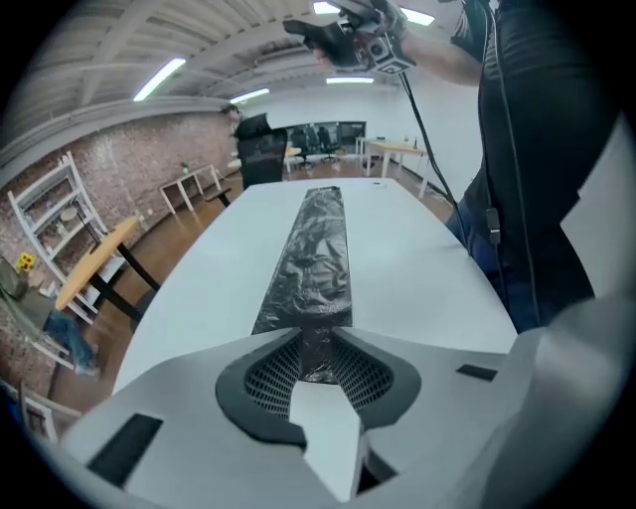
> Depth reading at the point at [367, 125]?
389.2 cm
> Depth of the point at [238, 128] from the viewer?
92.3 cm
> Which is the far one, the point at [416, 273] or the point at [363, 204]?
The point at [363, 204]
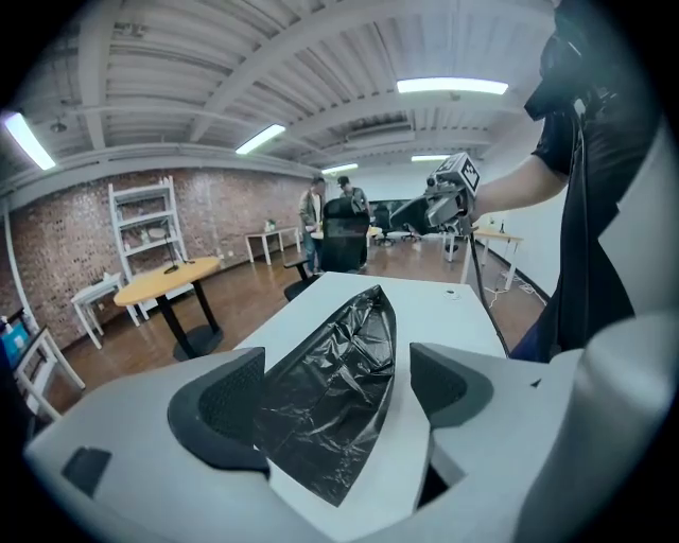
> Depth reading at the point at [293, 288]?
132.8 cm
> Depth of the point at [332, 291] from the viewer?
58.5 cm
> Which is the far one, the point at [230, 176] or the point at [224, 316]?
The point at [230, 176]
